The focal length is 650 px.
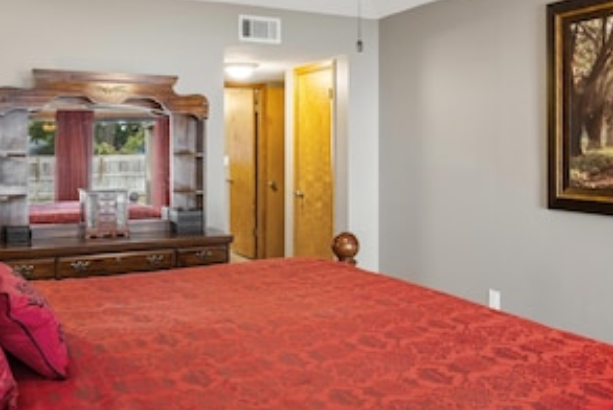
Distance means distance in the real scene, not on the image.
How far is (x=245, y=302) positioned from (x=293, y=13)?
3133 millimetres

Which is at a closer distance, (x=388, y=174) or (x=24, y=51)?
(x=24, y=51)

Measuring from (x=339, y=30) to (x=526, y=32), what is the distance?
5.13ft

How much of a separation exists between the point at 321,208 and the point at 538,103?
2.28 metres

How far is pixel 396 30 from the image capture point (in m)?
5.04

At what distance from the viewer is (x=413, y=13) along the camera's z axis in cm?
487

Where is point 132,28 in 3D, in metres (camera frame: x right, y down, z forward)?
(-1.17, -1.18, 4.28)

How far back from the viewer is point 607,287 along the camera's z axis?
3.56 metres

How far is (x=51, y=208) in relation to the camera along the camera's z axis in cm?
398

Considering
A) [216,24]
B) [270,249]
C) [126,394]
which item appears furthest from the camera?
[270,249]

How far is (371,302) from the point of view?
7.44 ft

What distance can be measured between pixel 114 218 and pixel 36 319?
2.70 metres

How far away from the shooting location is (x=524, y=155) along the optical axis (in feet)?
13.3

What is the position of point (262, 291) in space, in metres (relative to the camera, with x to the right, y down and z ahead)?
(-0.17, 0.32, 2.43)

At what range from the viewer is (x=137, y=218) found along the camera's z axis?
426 cm

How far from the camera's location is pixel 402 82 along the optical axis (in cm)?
500

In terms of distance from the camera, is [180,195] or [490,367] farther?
[180,195]

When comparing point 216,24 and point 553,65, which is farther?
point 216,24

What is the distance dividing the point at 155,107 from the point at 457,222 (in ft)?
7.18

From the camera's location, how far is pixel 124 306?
2.20 metres

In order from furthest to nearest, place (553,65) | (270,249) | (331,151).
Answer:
(270,249), (331,151), (553,65)

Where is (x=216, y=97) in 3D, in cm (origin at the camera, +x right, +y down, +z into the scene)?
(-64, -76, 456)

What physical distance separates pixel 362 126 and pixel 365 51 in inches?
23.5
